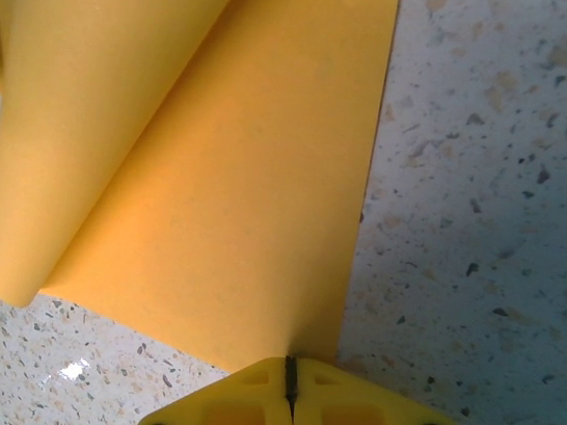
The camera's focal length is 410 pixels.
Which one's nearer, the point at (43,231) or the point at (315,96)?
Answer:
the point at (315,96)
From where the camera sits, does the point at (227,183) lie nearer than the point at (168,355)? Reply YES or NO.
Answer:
YES
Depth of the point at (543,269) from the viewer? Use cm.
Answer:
approximately 6.6cm
